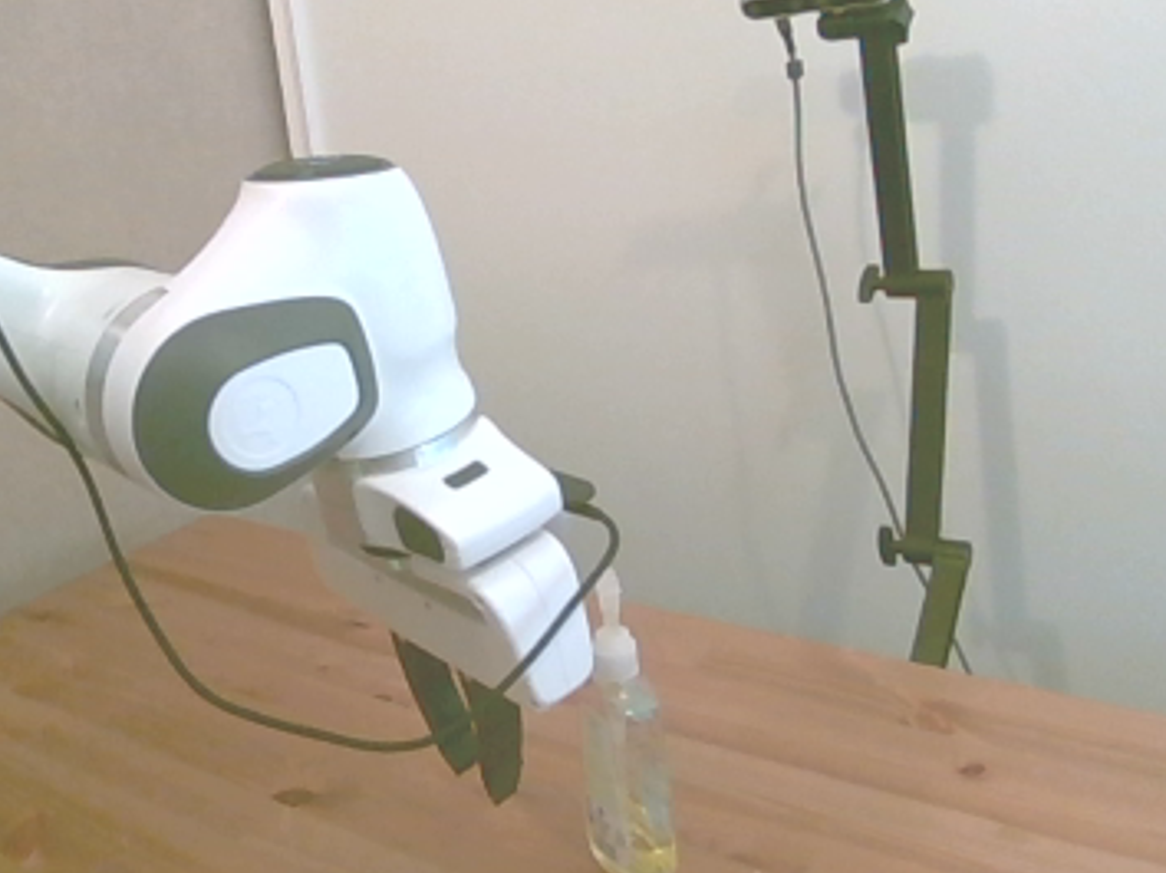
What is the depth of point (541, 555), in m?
0.578
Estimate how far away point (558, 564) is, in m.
0.579
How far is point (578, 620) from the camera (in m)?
0.583
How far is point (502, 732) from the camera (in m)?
0.656
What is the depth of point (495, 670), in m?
0.602
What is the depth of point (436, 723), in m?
0.703
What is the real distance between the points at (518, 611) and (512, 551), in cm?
2.7
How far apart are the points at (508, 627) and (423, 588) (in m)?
0.076
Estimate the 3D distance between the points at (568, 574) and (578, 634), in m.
0.028
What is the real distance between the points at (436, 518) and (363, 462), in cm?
4.6
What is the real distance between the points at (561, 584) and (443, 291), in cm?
14.2
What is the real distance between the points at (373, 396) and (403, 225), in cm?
7.6
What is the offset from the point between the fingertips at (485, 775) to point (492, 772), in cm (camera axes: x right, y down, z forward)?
0.1, -1.3, -3.5
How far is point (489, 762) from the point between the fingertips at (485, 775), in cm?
4.1
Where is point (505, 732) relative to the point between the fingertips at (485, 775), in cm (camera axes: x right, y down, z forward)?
0.7, -3.6, -4.6
